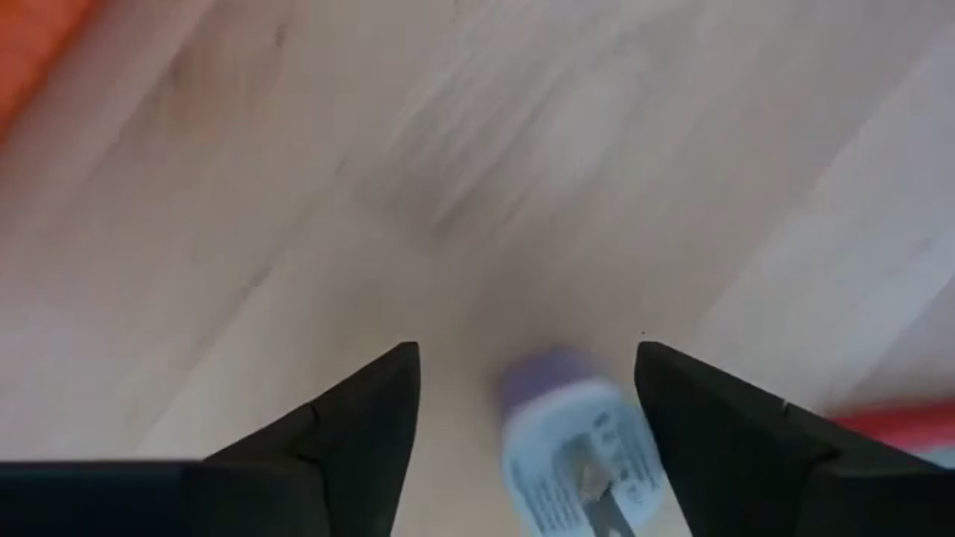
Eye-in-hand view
What's the left/right, up/down, in/out move that gets the jaws onto the white-blue label @ (575, 454)? No need to be exact. Spell it out.
right one inch; down one inch; forward zero inches
